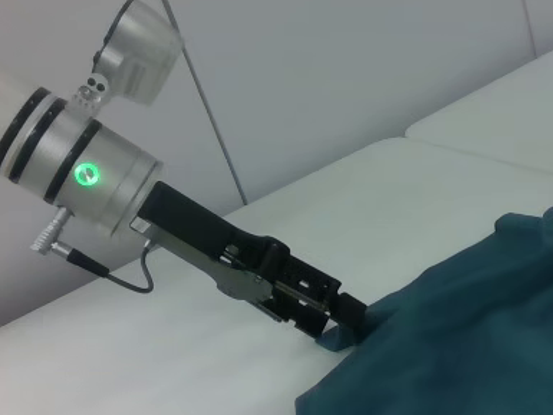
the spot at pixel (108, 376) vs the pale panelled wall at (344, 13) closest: the spot at pixel (108, 376)
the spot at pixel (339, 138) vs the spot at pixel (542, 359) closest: the spot at pixel (542, 359)
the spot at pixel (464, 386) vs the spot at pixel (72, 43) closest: the spot at pixel (464, 386)
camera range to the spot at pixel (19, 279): 830 millimetres
